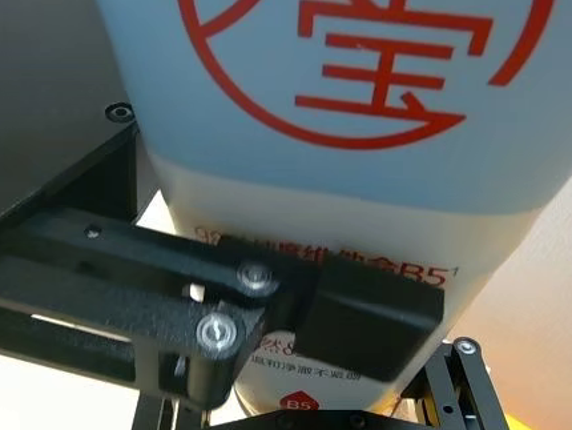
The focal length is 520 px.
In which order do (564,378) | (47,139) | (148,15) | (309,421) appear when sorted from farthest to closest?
(564,378)
(309,421)
(47,139)
(148,15)

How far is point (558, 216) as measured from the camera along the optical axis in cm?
30.6

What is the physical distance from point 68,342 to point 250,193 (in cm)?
3.6

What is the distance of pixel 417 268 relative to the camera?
0.268ft

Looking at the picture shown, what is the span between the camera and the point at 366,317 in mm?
78

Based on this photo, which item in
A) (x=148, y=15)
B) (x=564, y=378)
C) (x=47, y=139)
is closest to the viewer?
(x=148, y=15)

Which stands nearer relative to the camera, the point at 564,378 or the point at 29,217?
the point at 29,217

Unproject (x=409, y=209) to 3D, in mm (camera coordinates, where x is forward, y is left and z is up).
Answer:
(72, -17, 1)

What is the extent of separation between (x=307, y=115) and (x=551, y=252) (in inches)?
11.76

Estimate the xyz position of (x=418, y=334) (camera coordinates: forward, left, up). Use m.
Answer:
(0.079, -0.020, -0.018)

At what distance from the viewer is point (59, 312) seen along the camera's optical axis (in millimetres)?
70

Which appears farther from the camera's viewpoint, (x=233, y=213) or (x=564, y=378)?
(x=564, y=378)

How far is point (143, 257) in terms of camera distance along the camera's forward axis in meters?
0.074

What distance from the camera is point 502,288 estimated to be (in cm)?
33.8

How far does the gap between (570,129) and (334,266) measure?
3.6 centimetres

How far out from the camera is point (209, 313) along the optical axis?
73 mm

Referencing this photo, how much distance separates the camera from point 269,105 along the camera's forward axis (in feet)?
0.205

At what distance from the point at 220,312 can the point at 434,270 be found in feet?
0.110

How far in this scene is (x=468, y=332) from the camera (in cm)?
35.8

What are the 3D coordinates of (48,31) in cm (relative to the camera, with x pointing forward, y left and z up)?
(9.5, 4.4, 3.4)

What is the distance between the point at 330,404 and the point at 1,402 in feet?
0.861

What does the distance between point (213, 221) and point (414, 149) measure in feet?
0.107

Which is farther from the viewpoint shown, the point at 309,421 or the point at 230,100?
the point at 309,421
